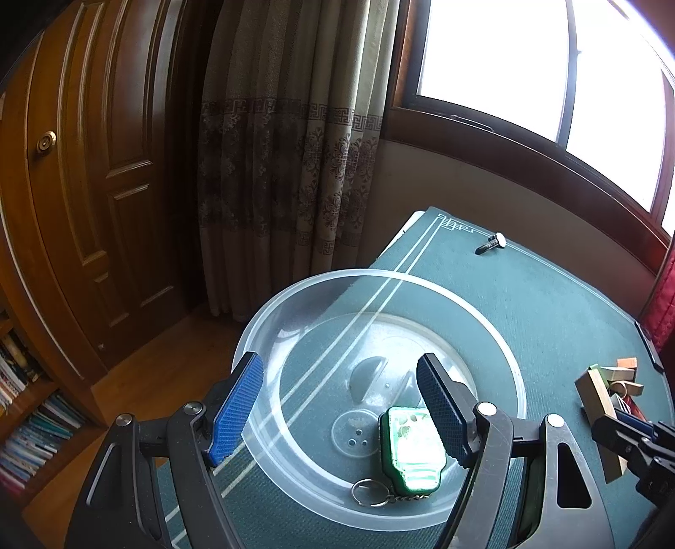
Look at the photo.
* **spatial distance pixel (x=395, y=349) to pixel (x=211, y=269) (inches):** 35.6
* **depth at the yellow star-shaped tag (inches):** can't see any yellow star-shaped tag
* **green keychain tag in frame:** Y
